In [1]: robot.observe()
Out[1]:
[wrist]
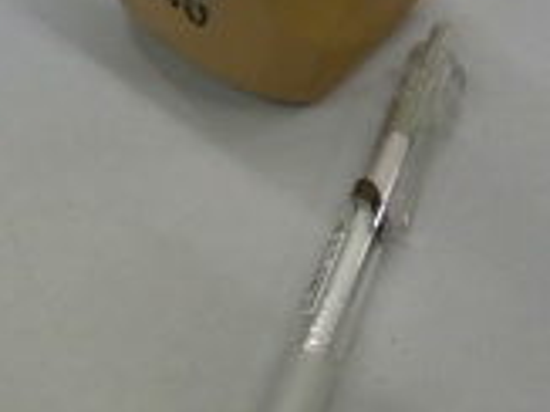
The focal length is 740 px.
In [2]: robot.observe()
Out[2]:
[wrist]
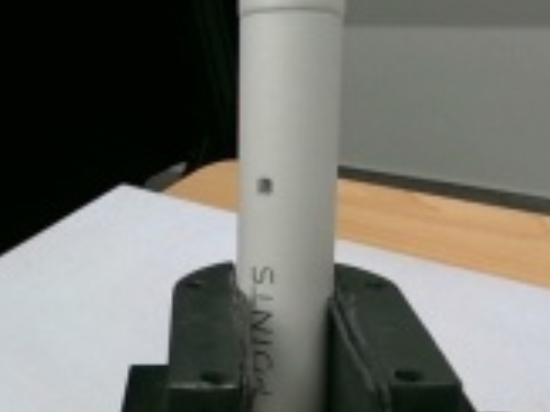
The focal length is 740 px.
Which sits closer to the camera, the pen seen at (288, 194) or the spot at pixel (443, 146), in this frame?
pen seen at (288, 194)
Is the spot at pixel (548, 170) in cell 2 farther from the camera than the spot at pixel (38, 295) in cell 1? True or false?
True.
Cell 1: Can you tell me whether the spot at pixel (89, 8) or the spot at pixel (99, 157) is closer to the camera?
spot at pixel (99, 157)
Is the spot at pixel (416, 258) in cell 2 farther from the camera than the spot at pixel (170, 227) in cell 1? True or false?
True.
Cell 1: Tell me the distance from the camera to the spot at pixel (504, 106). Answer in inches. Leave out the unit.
7.3
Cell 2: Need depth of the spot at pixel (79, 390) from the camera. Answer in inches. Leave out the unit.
13.4
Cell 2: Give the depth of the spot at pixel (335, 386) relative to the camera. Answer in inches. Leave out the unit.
3.5
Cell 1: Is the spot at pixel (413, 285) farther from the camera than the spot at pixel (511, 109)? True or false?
False.
